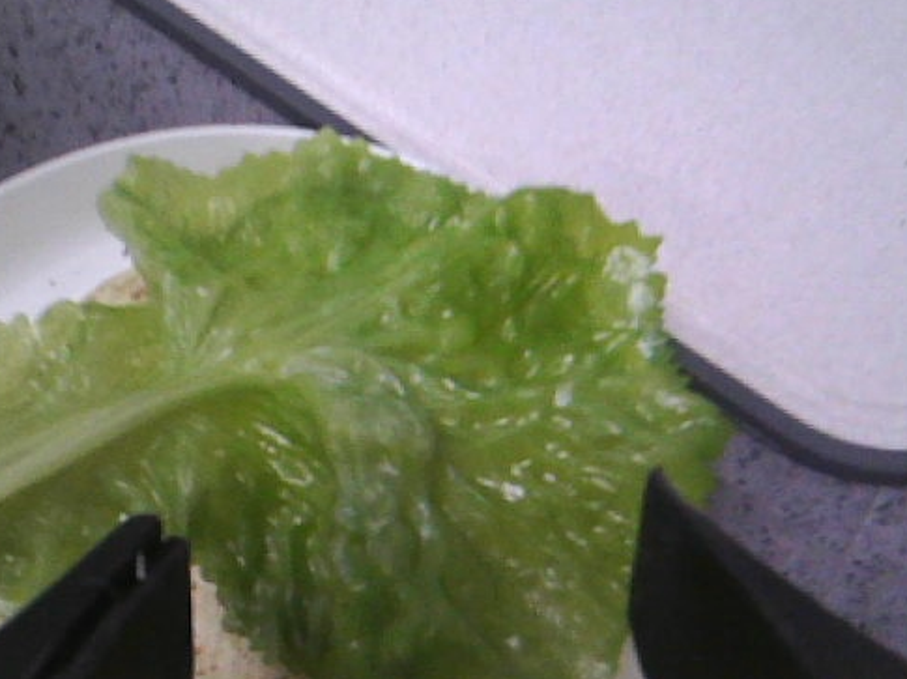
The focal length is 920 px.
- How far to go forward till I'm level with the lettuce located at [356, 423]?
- 4.6 cm.
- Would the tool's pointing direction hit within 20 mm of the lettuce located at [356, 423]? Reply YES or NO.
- YES.
